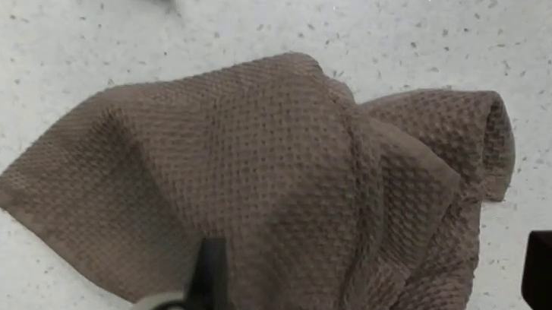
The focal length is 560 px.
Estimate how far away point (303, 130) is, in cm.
24.7
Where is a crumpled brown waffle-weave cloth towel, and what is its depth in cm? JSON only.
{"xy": [267, 178], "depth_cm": 24.8}
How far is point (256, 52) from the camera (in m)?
0.280
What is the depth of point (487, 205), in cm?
30.0
